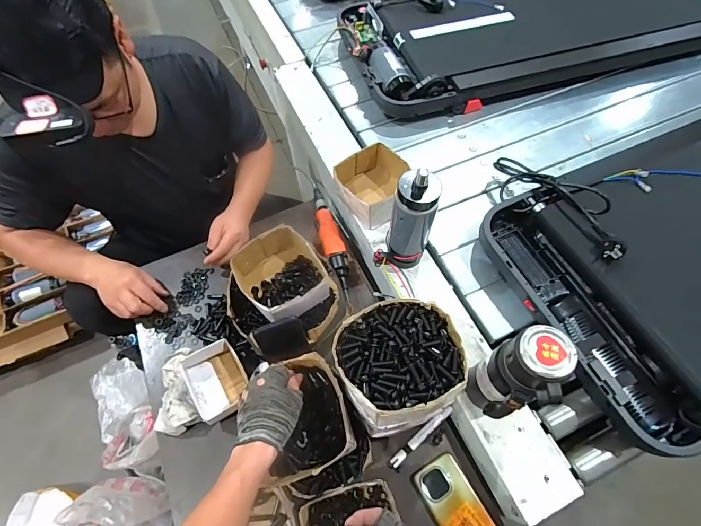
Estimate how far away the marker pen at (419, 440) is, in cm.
63.3
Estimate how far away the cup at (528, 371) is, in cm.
50.6
